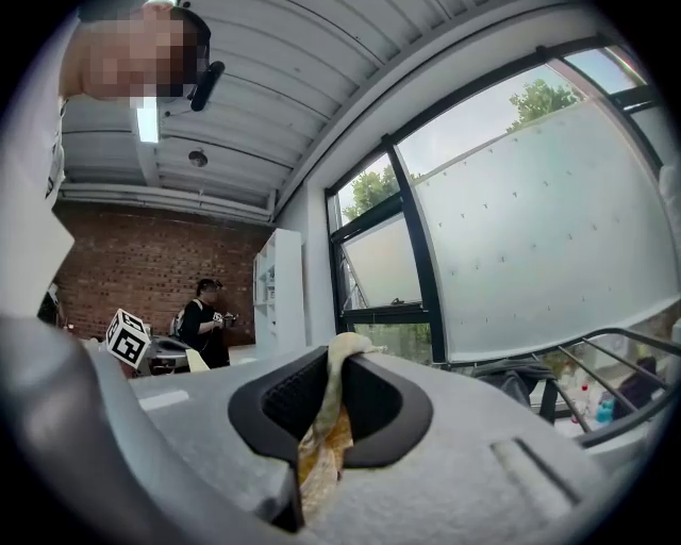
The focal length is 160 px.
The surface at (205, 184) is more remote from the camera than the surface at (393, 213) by 0.52 metres.
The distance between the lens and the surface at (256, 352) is 1.49 metres.
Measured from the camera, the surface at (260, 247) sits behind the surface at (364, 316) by 1.02 metres.
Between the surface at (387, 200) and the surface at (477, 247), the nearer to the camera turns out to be the surface at (477, 247).
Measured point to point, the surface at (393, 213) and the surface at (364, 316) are 0.85 metres apart.
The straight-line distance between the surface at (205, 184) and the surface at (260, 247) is 1.20 metres.
